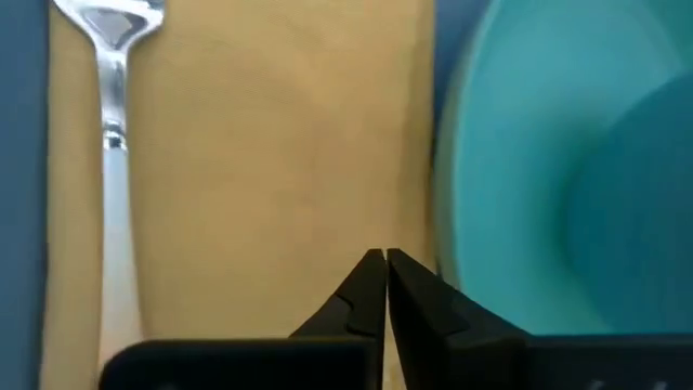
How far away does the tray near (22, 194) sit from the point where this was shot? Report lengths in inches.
3.3 in or so.
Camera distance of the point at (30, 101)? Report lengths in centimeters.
8.5 cm, roughly.
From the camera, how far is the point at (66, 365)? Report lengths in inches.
It's about 3.4 in away.
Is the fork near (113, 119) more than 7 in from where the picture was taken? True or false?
False.
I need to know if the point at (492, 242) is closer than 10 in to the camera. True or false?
True.
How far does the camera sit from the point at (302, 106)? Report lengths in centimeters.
11.6 cm, roughly.
